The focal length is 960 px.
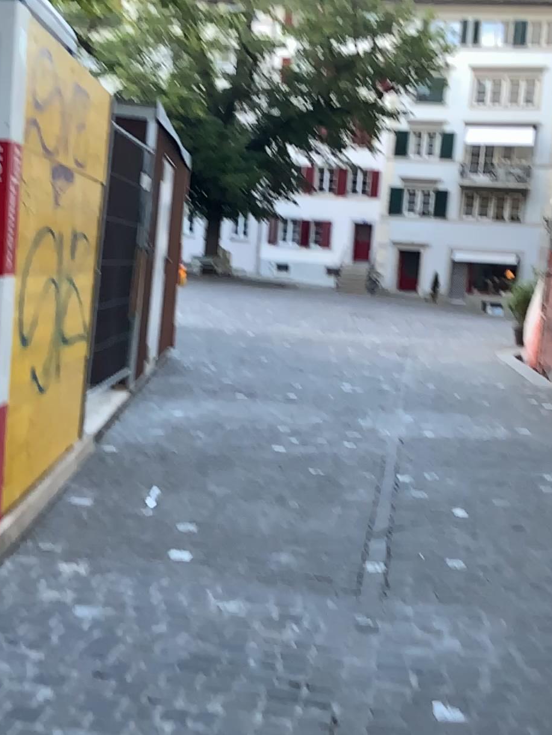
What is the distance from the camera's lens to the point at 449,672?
119 inches

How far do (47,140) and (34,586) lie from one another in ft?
6.87

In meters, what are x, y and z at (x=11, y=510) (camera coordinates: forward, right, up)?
(4.20, -1.14, -0.62)

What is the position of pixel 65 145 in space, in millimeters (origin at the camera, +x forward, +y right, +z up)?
(4596, -993, 1055)

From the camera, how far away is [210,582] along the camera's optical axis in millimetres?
4063

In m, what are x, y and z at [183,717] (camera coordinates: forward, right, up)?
(2.72, -0.26, -0.99)

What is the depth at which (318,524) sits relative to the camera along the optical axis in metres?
4.94

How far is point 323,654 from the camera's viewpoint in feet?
10.4

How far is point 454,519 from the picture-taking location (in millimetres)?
4798

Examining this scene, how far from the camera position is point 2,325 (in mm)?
3840

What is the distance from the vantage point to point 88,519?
4.73 metres

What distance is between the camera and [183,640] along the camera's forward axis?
3305 mm

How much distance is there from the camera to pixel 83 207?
477 centimetres
